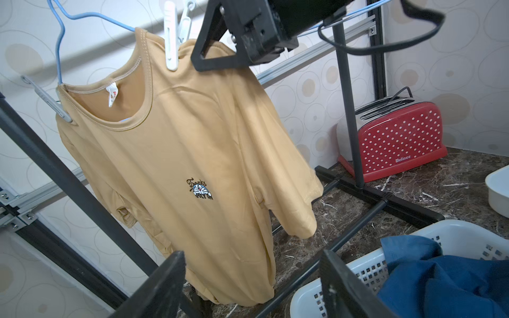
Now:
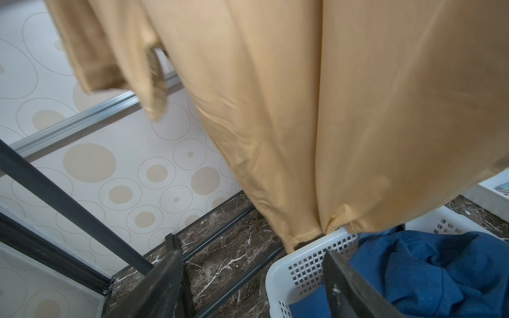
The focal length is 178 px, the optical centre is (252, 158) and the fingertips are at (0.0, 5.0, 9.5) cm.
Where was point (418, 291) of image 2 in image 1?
out of view
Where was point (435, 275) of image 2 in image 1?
[485, 308]
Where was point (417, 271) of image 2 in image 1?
[462, 303]
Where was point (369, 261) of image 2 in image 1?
[403, 289]
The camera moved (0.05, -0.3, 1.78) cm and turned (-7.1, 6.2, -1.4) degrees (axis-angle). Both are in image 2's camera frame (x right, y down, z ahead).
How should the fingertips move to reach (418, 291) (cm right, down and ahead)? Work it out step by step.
Same point in image 1: out of view, so can't triangulate
Depth by eye ≈ 21.2 cm
Right of the camera ≈ 19.9 cm
Down from the camera ≈ 14.9 cm
Offset = (right, down, depth) − fingertips = (19.9, 14.9, 21.2) − (0.0, 5.0, 9.5) = (19.9, 9.9, 11.7) cm
Between the fingers? no
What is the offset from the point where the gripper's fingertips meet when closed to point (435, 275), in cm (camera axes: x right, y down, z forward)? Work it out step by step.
Same point in image 1: (485, 308)
Lens distortion: small, but non-square pixels can throw off triangulation
Depth by eye ≈ 21.3 cm
Right of the camera ≈ 22.0 cm
Down from the camera ≈ 13.1 cm
Offset = (right, down, depth) − fingertips = (22.0, 13.1, 21.3) − (0.0, 5.0, 9.5) = (22.0, 8.1, 11.8) cm
Between the fingers? no
